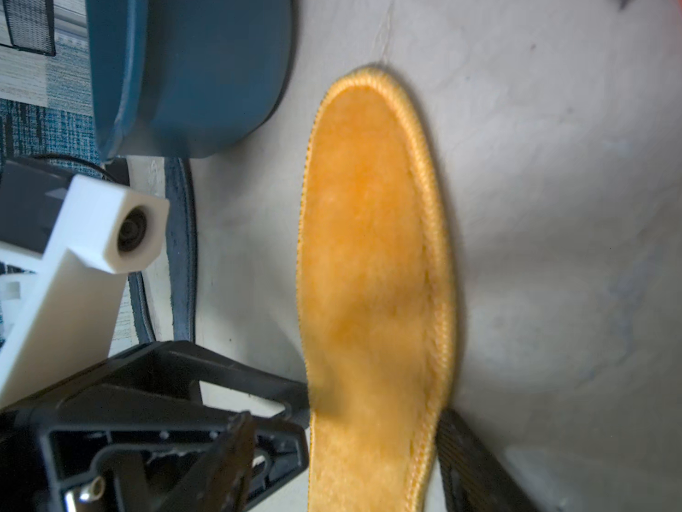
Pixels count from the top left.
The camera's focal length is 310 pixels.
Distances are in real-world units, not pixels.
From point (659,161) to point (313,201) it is 106 mm.
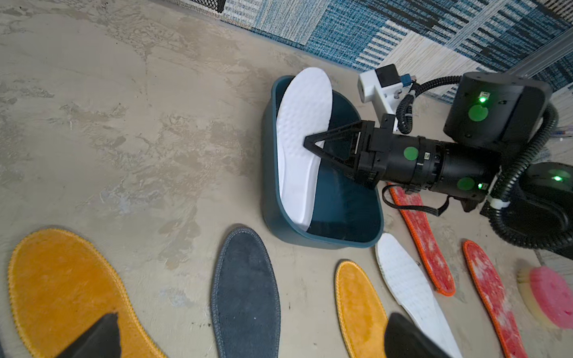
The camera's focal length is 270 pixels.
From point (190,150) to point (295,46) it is 377 mm.
